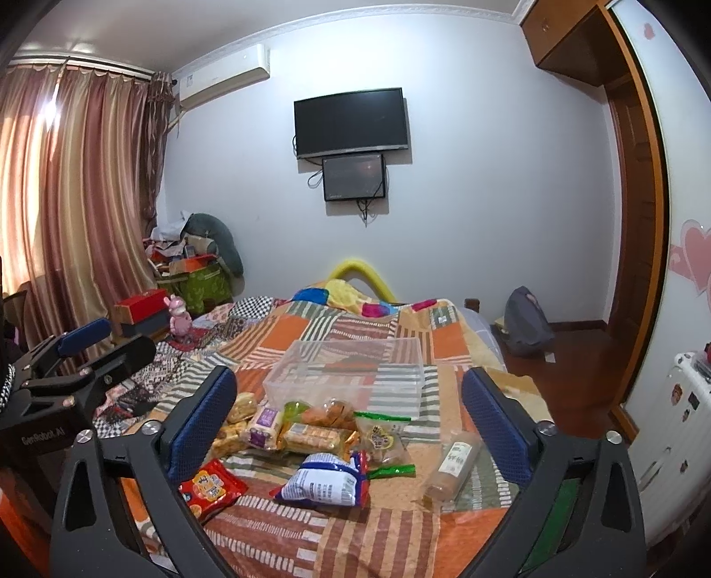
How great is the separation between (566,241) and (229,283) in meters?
2.567

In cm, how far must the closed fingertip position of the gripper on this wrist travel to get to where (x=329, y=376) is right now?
43.9

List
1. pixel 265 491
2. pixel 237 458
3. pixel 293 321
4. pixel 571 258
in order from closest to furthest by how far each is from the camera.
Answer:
pixel 265 491
pixel 237 458
pixel 293 321
pixel 571 258

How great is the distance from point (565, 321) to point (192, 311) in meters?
2.766

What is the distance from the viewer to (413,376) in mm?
497

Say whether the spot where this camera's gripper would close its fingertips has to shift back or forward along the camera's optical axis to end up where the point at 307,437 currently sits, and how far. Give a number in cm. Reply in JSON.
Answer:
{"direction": "forward", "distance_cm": 19.1}

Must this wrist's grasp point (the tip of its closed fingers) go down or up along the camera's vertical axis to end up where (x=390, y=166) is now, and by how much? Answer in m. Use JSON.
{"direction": "up", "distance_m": 0.857}

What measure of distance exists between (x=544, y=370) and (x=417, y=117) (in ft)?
5.752

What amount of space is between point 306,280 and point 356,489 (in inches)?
69.35

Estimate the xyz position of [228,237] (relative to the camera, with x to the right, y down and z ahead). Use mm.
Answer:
(-881, -429, 1867)

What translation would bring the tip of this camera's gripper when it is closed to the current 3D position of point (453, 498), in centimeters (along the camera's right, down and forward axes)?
(11.6, 19.0, 9.8)

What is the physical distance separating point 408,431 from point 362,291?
1536 millimetres

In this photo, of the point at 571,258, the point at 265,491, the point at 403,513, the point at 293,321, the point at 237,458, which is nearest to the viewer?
the point at 403,513

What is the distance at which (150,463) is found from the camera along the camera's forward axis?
49 mm

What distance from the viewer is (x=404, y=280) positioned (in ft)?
5.955

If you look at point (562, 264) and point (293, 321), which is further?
point (562, 264)

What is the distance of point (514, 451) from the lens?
0.065 m

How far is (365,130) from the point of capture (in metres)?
1.490

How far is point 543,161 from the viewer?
1347 millimetres

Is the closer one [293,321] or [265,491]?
[265,491]

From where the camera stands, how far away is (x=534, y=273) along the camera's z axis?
63.01 inches

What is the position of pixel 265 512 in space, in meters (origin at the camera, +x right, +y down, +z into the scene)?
(-0.095, 0.250, 0.232)

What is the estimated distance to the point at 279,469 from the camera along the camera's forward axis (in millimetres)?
312

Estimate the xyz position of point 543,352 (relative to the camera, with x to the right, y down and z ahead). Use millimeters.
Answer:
(1289, 378, 1441)

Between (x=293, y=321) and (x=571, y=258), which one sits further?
(x=571, y=258)

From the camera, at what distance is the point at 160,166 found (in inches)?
70.80

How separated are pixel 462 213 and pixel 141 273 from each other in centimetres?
227.6
